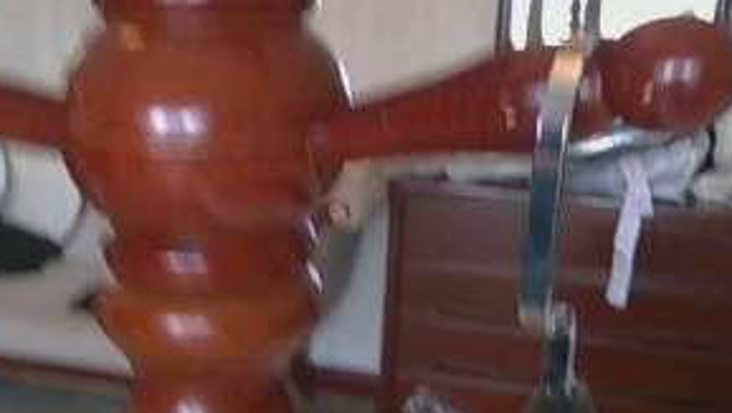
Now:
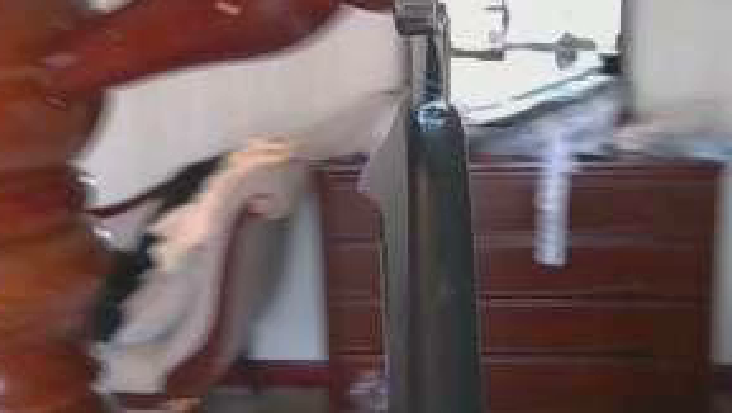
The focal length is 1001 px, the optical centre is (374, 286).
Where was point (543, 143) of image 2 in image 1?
[623, 183]
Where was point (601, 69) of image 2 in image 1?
hidden
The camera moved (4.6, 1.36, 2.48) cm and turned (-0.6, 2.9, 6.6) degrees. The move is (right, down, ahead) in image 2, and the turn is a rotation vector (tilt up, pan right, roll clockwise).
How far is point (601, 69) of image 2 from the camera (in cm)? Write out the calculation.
Same point in image 1: hidden, so can't triangulate
Estimated depth ≈ 315.8 cm
